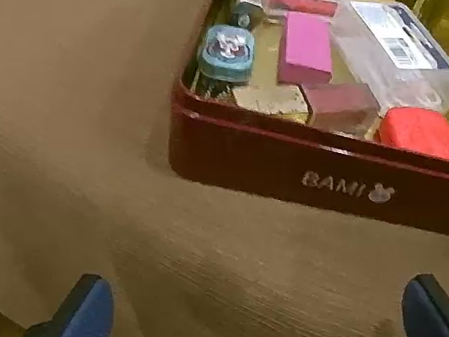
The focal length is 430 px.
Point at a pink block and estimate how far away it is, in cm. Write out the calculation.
Pixel: (306, 48)
Edge pixels: (281, 46), (331, 50)
Size in pixels = √((331 − 281)² + (50 − 46)²) = 50 px
Physical size ≈ 3.2 cm
Distance = focal length × physical size ÷ size in pixels = 430 × 3.2 ÷ 50 = 27.5 cm
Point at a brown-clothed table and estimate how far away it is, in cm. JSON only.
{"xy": [37, 137], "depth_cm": 21.7}
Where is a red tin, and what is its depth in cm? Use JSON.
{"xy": [343, 182], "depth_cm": 19.8}
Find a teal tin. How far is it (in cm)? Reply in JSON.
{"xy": [227, 50], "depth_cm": 23.8}
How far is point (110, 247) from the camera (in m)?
0.208
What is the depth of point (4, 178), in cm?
22.2
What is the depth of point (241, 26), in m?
0.268
